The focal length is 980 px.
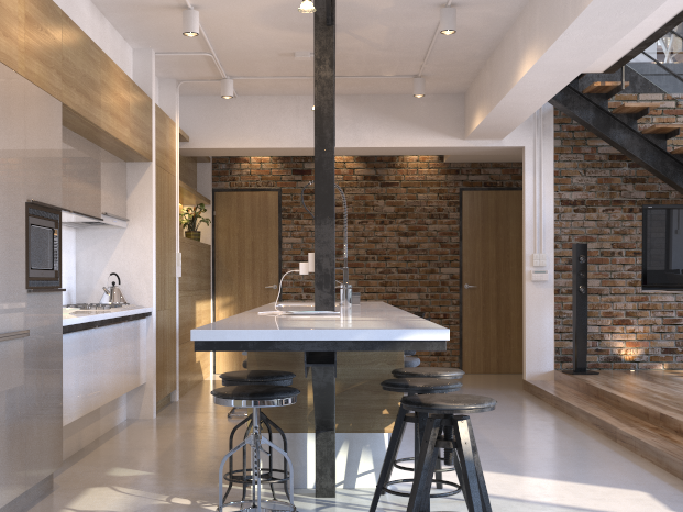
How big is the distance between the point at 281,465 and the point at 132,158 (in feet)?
10.6

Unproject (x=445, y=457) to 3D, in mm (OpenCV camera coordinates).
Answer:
(383, 741, 3574)

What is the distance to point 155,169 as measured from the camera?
7.66 meters

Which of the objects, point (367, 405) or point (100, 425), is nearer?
point (367, 405)

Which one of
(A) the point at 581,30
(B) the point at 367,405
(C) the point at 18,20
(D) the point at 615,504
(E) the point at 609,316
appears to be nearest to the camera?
(C) the point at 18,20

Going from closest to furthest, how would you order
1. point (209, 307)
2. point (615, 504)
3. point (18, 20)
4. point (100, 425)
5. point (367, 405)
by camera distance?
point (18, 20), point (615, 504), point (367, 405), point (100, 425), point (209, 307)

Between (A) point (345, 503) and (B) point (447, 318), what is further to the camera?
(B) point (447, 318)

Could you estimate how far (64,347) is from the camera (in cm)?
520

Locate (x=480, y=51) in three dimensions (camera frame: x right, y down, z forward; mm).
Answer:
(1085, -1608, 7729)

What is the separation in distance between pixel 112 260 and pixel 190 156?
326 cm

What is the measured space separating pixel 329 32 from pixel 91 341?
7.77 ft

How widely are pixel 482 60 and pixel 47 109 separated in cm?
429

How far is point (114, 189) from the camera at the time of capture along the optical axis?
7.10m

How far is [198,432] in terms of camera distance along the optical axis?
6815 millimetres

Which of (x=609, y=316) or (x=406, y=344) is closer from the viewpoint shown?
(x=406, y=344)

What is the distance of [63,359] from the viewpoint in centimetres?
517

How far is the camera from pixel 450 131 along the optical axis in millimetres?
9476

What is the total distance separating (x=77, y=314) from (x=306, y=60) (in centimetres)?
327

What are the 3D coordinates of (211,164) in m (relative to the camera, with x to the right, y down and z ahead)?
(-1.49, -1.05, 11.19)

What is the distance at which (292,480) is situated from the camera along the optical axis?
385 cm

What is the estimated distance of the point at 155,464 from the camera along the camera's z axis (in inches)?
221

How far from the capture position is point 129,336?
6857 millimetres

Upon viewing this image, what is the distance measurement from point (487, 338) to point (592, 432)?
171 inches
